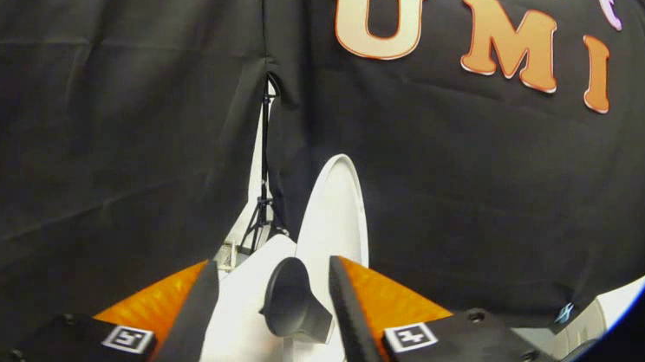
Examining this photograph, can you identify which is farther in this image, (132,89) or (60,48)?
(132,89)

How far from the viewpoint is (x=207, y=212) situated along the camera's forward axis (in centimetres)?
99.3

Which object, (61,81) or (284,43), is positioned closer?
(61,81)

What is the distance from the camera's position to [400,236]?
3.711 feet

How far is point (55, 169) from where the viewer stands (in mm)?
401

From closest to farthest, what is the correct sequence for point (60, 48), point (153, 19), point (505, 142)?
point (60, 48) < point (153, 19) < point (505, 142)

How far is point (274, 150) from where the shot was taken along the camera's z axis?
48.99 inches

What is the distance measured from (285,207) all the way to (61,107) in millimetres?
1154

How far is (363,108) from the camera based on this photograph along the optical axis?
99.9cm

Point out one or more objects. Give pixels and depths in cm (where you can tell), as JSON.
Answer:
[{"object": "black cloth wall", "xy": [61, 87], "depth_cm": 35.8}, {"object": "toilet lid", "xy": [335, 210]}, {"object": "tripod", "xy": [261, 210], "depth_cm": 141.4}, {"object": "white toilet bowl", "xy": [244, 358]}]

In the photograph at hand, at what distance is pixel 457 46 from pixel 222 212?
3.755 feet

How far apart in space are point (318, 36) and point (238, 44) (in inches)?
12.58

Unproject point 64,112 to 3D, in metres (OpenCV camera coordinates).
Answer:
(-0.547, -0.149, 0.386)

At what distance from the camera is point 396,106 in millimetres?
943

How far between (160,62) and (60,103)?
12.52 inches

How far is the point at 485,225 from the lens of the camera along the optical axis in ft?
3.150

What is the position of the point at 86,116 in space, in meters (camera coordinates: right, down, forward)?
(-0.529, -0.150, 0.446)

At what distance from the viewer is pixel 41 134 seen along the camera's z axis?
0.344 m
